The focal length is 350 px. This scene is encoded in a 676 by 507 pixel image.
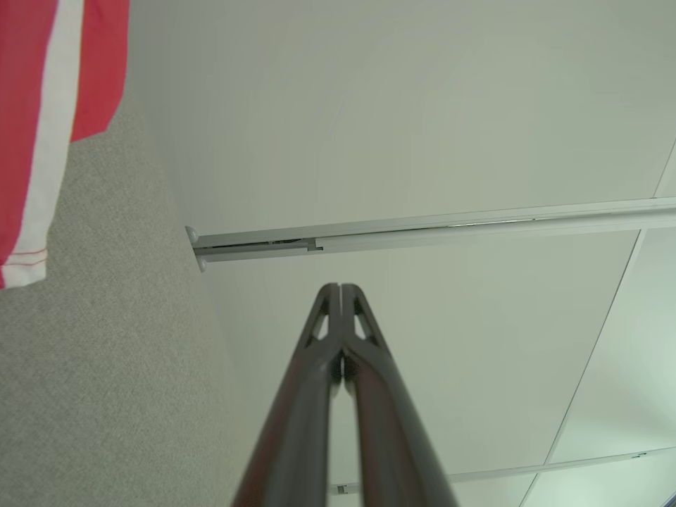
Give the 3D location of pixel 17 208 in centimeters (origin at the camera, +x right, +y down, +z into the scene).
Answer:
(-12.6, -1.8, 13.7)

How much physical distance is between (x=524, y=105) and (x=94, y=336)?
735 mm

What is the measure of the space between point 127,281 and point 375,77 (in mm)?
531

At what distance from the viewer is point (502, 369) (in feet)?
3.176

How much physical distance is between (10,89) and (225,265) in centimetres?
69.2

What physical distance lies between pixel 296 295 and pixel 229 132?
15.08 inches

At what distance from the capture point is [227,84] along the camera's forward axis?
605 millimetres

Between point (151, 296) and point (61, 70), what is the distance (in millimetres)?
188

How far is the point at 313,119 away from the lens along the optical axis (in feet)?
2.103

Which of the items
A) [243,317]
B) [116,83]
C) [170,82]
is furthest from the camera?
[243,317]

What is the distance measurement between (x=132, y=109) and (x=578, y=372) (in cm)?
121.6

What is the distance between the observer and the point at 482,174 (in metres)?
0.707

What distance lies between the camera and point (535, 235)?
76.4cm

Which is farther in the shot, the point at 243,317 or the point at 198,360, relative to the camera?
the point at 243,317

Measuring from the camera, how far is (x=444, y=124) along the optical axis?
655mm

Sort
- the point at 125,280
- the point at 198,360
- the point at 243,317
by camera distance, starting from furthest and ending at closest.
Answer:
the point at 243,317 → the point at 198,360 → the point at 125,280

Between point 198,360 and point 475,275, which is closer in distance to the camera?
point 198,360

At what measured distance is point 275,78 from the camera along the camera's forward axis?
23.78 inches

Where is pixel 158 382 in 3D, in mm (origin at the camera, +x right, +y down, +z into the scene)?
(-144, 104, 276)

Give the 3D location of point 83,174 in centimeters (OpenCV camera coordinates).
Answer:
(-16.2, -5.0, 22.4)

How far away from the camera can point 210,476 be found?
0.347 meters

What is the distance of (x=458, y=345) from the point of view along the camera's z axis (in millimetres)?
921

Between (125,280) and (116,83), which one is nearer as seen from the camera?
(116,83)
